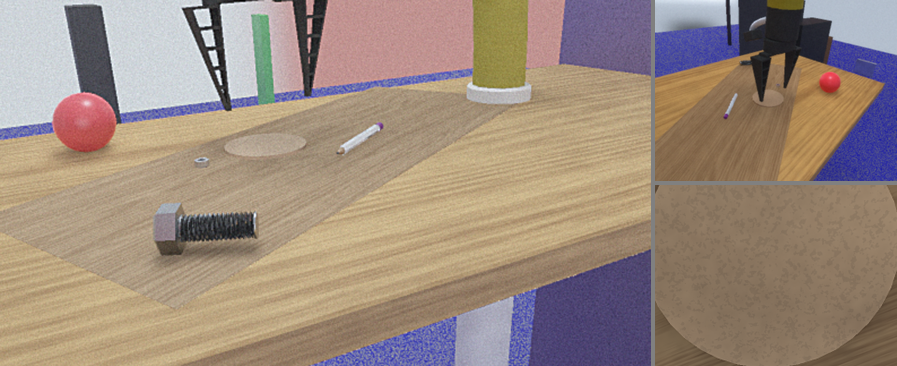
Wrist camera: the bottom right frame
Find the depth of the coaster located at [771, 244]. (in centimeters)

16.1 cm.

For this image, determine the depth of the spot at [841, 318]. (in centimeters)

17.3 cm.

Tell me the distance between the coaster located at [771, 244] and the spot at [690, 342]. (in centimeters)

5.2 cm.

what is distance of the spot at [836, 232] to the camera
(in centimeters)

16.1 cm.

I'd like the distance from the camera to the spot at [690, 342]. (in centimeters)

17.6 cm.

